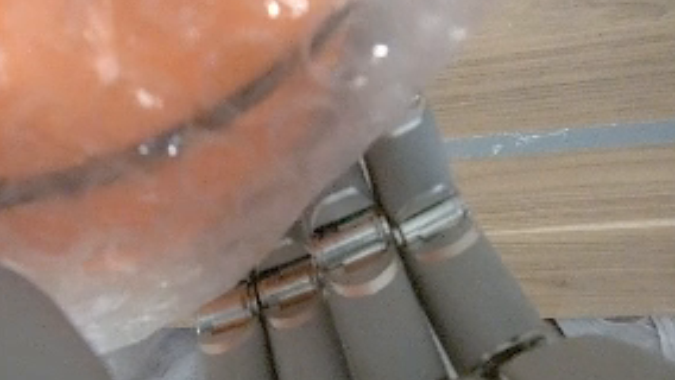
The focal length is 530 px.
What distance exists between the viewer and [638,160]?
32.8 cm

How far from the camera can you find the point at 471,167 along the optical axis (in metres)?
0.324

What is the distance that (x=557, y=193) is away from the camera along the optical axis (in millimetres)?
349

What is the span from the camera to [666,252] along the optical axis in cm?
41.0

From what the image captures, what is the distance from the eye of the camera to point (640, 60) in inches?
10.64

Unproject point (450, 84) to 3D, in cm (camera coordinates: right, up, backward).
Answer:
(5.1, 4.4, -27.5)

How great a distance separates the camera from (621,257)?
41.4cm

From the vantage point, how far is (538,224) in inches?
14.86

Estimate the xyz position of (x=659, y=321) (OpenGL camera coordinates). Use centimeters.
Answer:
(28.3, -11.3, -50.8)

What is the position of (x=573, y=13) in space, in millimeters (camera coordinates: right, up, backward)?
(94, 63, -247)

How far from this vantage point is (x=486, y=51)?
0.260 m

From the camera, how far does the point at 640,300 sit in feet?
1.549
